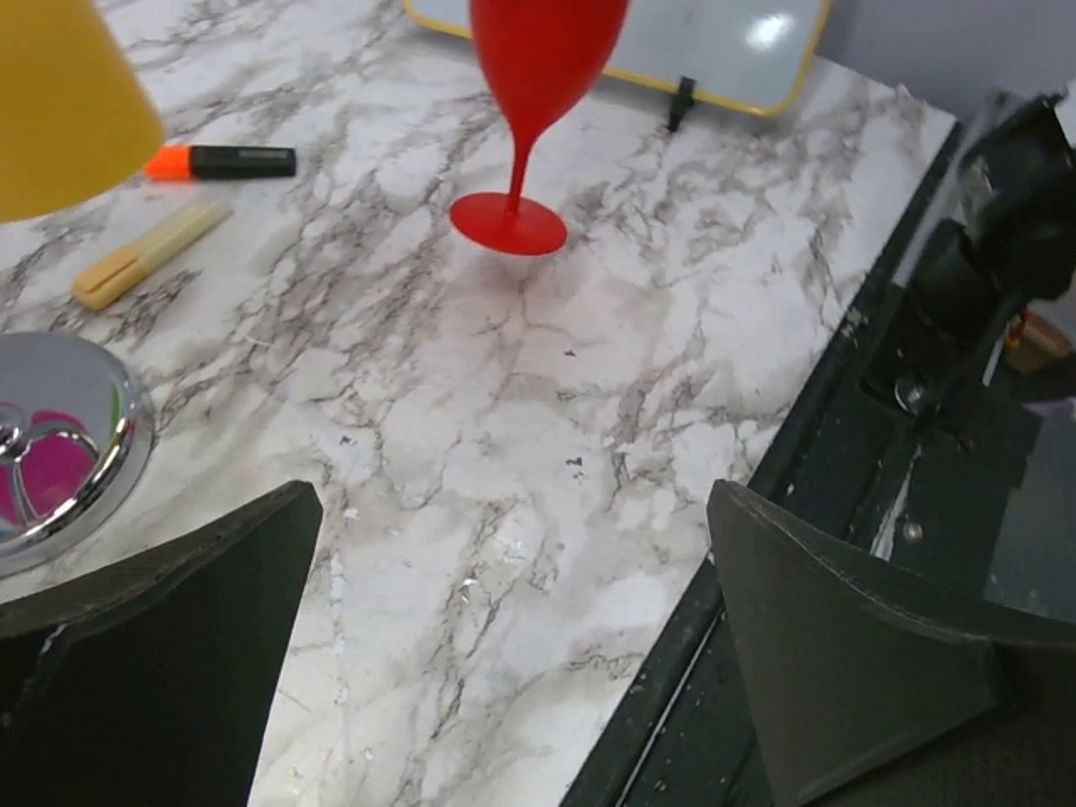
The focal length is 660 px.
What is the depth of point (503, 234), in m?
0.40
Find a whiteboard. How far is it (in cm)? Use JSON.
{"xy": [745, 51], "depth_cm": 53.4}
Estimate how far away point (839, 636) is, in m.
0.09
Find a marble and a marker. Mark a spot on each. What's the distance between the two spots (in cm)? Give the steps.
Marble: pixel (513, 432), depth ≈ 40.5 cm
Marker: pixel (118, 273), depth ≈ 42.0 cm
Difference across the image ≈ 27.5 cm
Depth difference = 42.0 - 40.5 = 1.5 cm
Total distance = sqrt(difference across the image^2 + depth difference^2) = sqrt(27.5^2 + 1.5^2) = 27.5 cm
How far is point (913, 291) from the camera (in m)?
0.48
